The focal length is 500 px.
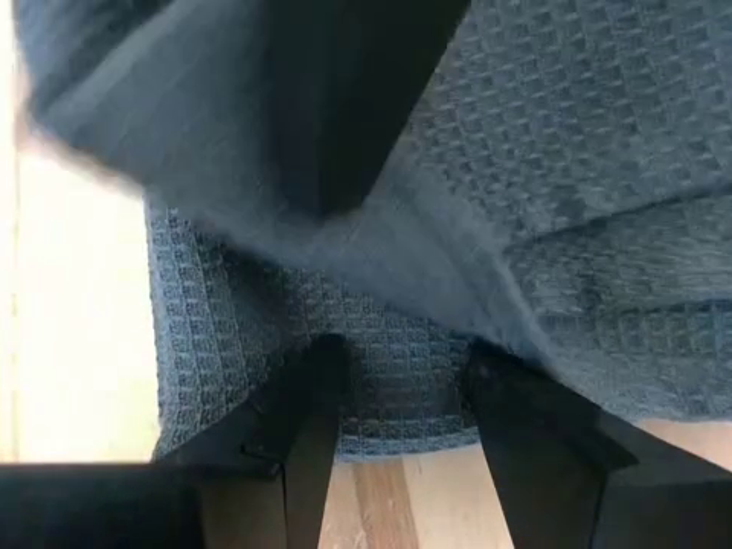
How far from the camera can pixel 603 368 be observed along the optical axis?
10.4 centimetres

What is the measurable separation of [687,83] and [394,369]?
75 millimetres

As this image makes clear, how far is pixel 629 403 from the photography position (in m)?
0.104

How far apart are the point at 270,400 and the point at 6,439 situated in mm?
77

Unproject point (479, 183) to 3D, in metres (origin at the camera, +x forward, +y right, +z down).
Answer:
(0.103, 0.024, -0.019)

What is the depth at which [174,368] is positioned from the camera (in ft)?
0.310

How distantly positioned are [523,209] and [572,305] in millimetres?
23

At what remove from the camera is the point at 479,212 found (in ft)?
0.341

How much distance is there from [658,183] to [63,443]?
137mm

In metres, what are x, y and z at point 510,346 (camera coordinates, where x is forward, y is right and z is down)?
(0.105, 0.031, 0.015)

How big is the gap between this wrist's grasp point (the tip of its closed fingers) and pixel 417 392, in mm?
8

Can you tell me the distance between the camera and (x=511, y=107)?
0.096 meters

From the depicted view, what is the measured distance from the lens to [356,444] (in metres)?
0.102

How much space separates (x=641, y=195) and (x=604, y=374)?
37 millimetres

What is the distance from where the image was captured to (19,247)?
4.60 inches

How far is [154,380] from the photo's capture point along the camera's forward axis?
0.363ft

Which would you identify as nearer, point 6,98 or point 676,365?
point 676,365

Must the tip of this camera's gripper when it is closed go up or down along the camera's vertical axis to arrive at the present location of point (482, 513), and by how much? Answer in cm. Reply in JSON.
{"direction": "down", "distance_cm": 3.4}

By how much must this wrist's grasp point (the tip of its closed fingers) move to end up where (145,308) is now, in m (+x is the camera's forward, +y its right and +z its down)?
(0.005, -0.061, -0.011)

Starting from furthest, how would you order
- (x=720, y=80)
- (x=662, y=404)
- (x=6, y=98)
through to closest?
(x=6, y=98), (x=662, y=404), (x=720, y=80)

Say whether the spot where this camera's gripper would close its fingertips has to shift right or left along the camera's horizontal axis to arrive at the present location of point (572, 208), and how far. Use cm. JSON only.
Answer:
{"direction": "right", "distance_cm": 3.3}

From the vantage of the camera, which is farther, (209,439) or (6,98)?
(6,98)

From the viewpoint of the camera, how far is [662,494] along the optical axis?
5.0 cm

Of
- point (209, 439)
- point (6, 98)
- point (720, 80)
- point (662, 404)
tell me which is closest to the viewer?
point (209, 439)

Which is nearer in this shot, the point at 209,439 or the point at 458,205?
the point at 209,439

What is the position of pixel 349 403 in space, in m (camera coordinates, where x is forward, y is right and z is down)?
(0.103, -0.003, 0.027)

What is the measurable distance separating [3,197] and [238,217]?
2.66 inches
